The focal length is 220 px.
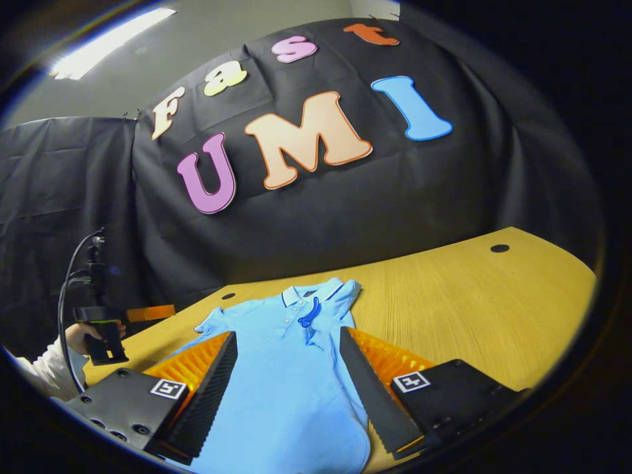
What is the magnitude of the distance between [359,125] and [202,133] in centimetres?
60.0

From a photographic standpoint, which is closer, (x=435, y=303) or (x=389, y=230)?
(x=435, y=303)

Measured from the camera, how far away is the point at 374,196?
58.6cm

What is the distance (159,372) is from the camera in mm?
63

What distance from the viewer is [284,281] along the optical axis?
2.226 ft

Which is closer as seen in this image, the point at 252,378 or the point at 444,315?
the point at 252,378

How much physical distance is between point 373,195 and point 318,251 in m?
0.26

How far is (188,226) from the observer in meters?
0.72

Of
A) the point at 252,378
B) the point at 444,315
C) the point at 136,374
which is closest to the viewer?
the point at 136,374

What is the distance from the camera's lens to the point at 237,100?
2.026 ft

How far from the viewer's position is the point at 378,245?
2.020ft

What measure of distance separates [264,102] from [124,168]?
845 millimetres

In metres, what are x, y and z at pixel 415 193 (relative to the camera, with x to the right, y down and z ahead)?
(0.294, -0.143, 0.554)

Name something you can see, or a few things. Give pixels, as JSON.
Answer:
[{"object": "pale sleeve", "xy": [43, 372]}]

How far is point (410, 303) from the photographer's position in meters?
0.33

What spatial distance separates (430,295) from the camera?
1.100 feet

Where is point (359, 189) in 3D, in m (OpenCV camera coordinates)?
(0.129, -0.157, 0.593)

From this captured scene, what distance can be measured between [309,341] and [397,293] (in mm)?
203
